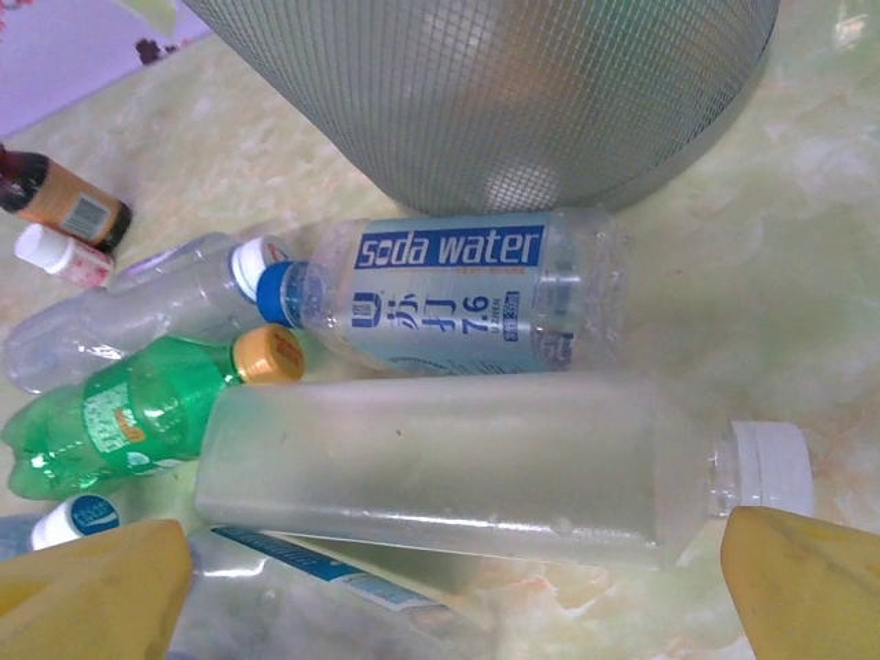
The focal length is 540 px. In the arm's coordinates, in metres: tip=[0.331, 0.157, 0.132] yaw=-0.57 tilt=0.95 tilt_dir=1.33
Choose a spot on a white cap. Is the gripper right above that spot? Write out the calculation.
White cap: at (772, 447)
Going straight down, the gripper lands at: (553, 555)
Gap right in the image ~ 0.060 m
Gap up in the image ~ 0.024 m
Image right, in the arm's axes = (cos(yaw), sin(yaw)) = (cos(-0.57), sin(-0.57)) = (0.842, -0.540)
Image up, in the arm's axes = (-sin(yaw), cos(yaw)) = (0.540, 0.842)
Move = gap right * image right + gap up * image up = 0.060 * (0.842, -0.540) + 0.024 * (0.540, 0.842) = (0.063, -0.012) m
Target = tip + move = (0.331, 0.157) + (0.063, -0.012) = (0.394, 0.145) m
Length of the move = sqrt(0.063**2 + (-0.012)**2) = 0.064 m
Lined up (within 0.02 m)? 0.064 >= 0.02, so no
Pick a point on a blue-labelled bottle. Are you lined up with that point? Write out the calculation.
Blue-labelled bottle: at (512, 292)
Going straight down, the gripper lands at: (553, 555)
Gap right in the image ~ -0.003 m
Gap up in the image ~ 0.080 m
Image right, in the arm's axes = (cos(yaw), sin(yaw)) = (cos(-0.57), sin(-0.57)) = (0.842, -0.540)
Image up, in the arm's axes = (-sin(yaw), cos(yaw)) = (0.540, 0.842)
Move = gap right * image right + gap up * image up = -0.003 * (0.842, -0.540) + 0.080 * (0.540, 0.842) = (0.041, 0.069) m
Target = tip + move = (0.331, 0.157) + (0.041, 0.069) = (0.372, 0.226) m
Length of the move = sqrt(0.041**2 + 0.069**2) = 0.080 m
Lined up (within 0.02 m)? 0.080 >= 0.02, so no
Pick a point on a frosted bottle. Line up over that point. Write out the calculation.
Frosted bottle: at (585, 468)
Going straight down, the gripper lands at: (553, 555)
Gap right in the image ~ 0.012 m
Gap up in the image ~ 0.022 m
Image right, in the arm's axes = (cos(yaw), sin(yaw)) = (cos(-0.57), sin(-0.57)) = (0.842, -0.540)
Image up, in the arm's axes = (-sin(yaw), cos(yaw)) = (0.540, 0.842)
Move = gap right * image right + gap up * image up = 0.012 * (0.842, -0.540) + 0.022 * (0.540, 0.842) = (0.022, 0.012) m
Target = tip + move = (0.331, 0.157) + (0.022, 0.012) = (0.353, 0.169) m
Length of the move = sqrt(0.022**2 + 0.012**2) = 0.025 m
Already lined up (within 0.02 m)? 0.025 >= 0.02, so no
